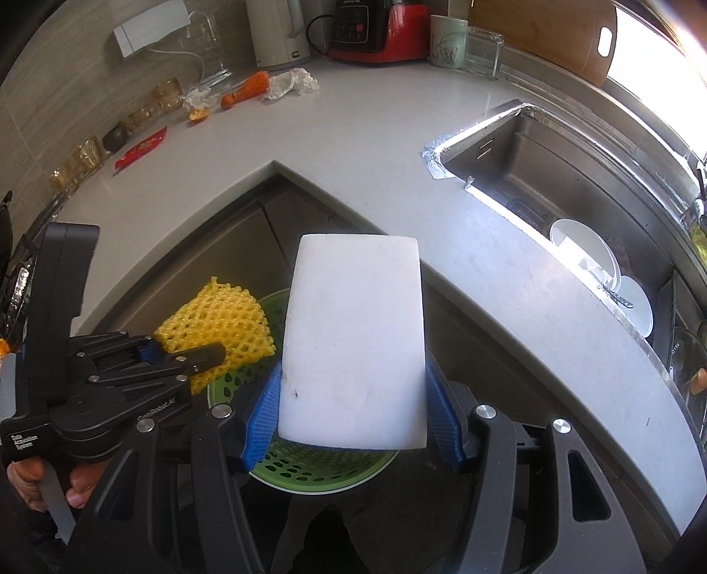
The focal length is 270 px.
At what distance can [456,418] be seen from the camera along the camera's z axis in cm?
7.0

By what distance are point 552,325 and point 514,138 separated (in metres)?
0.449

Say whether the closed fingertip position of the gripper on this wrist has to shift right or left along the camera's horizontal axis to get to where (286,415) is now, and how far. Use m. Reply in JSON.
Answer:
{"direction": "left", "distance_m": 0.027}

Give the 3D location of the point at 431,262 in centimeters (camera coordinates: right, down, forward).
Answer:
(5.6, -2.1, 18.7)

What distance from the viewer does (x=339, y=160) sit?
0.251 metres

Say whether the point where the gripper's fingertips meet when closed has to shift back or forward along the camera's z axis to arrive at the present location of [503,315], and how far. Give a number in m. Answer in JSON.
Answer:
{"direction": "forward", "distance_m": 0.034}

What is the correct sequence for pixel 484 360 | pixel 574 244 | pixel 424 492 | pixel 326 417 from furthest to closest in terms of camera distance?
pixel 424 492 → pixel 574 244 → pixel 484 360 → pixel 326 417

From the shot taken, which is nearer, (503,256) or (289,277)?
(503,256)

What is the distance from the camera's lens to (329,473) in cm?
29.9

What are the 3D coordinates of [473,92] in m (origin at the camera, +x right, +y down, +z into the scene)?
(0.215, -0.356, 0.355)

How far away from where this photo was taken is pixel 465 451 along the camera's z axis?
2.36 inches

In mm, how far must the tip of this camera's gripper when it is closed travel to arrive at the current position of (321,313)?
34

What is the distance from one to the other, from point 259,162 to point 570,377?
1.145 ft

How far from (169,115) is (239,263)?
0.510 metres

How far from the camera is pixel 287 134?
0.291 meters

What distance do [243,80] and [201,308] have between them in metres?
0.647

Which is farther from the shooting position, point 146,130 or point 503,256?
point 146,130

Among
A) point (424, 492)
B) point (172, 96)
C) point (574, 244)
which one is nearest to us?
point (574, 244)

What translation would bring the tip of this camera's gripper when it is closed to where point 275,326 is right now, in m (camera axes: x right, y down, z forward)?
(-0.114, 0.014, 0.253)

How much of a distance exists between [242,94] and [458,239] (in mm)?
474

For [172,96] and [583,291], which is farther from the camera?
[172,96]

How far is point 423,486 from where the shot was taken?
28.86 inches

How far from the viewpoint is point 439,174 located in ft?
0.766

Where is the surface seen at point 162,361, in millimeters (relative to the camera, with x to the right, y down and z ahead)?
(-116, 43, 132)

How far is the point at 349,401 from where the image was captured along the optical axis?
0.321 ft

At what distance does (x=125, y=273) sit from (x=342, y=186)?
23.7 cm

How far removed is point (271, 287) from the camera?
42.1 cm
